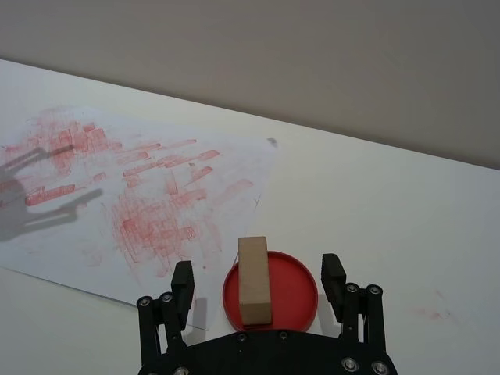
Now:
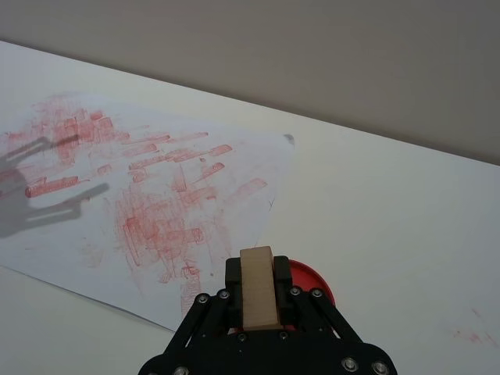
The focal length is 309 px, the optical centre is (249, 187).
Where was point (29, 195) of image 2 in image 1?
[29, 204]
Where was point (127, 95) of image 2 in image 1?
[119, 107]
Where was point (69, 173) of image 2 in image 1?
[66, 181]
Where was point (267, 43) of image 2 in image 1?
[248, 55]
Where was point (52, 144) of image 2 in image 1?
[48, 154]
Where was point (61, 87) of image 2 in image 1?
[54, 101]
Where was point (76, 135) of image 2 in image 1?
[71, 145]
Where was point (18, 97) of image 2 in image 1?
[13, 112]
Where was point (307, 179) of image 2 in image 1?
[289, 178]
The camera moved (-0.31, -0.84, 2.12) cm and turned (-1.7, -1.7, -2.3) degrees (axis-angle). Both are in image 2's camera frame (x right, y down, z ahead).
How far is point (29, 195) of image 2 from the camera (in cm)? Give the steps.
In image 1: (29, 204)
Lens distortion: small
Without the rotation = (29, 204) rotated by (1.7, 1.7, 2.3) degrees = (42, 186)
Shift in x = 42 - 29 = 13 px
Pixels from centre = 42 - 249 = -207 px
Depth = (focal length * move right - pixels from centre * move ahead) / shift = (309 * (-0.31) - (-207) * 2.12) / 13 = (-95.79 - (-438.84)) / 13 = 343.05 / 13 = 26.4 cm
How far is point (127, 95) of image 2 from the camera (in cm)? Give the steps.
In image 1: (119, 107)
Lens distortion: small
Without the rotation = (119, 107) rotated by (1.7, 1.7, 2.3) degrees = (132, 93)
Shift in x = 132 - 127 = 5 px, too small to triangulate
Estimated depth: about 35.4 cm
